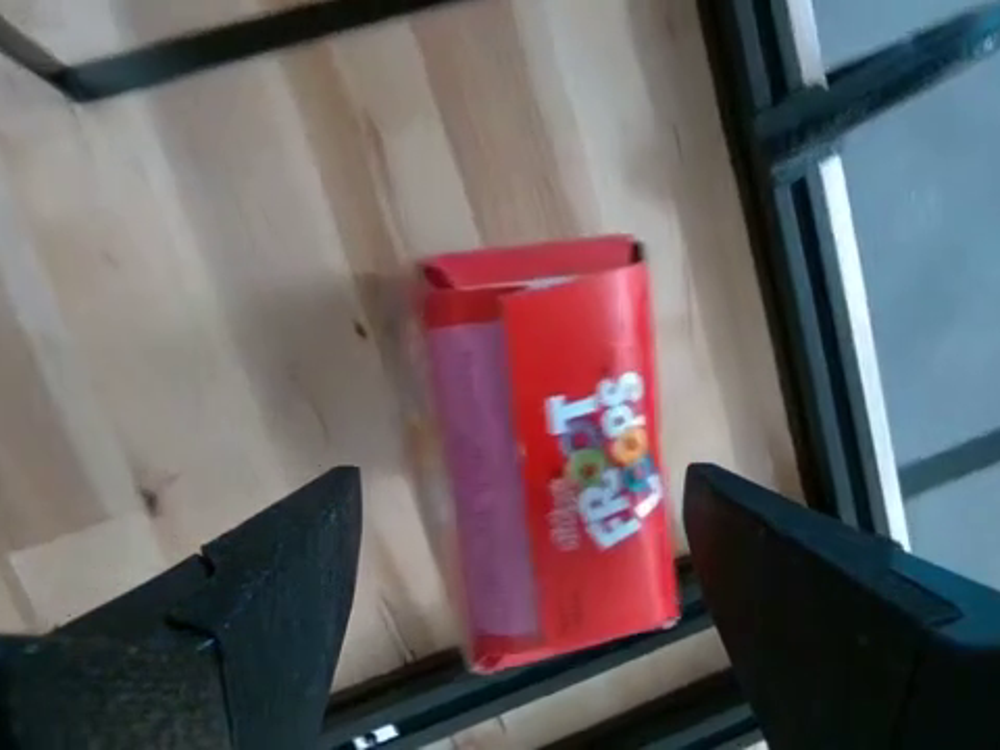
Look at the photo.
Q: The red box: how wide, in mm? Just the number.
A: 37
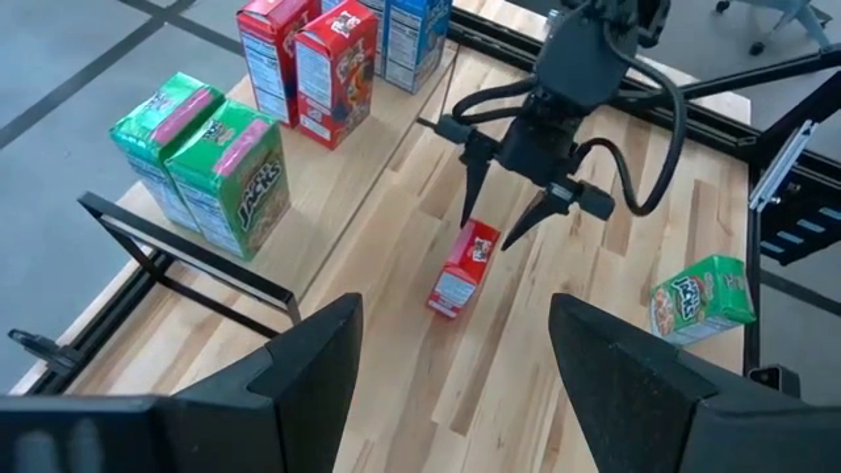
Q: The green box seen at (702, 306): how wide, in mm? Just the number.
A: 83
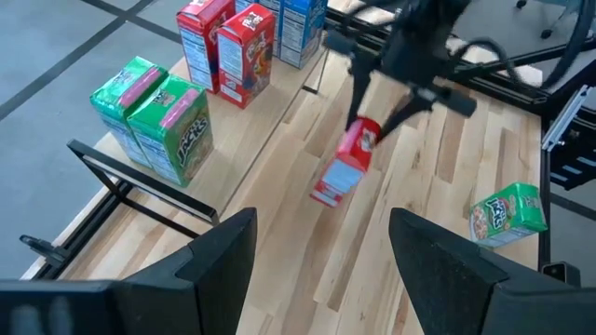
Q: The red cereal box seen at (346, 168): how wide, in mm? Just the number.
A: 39
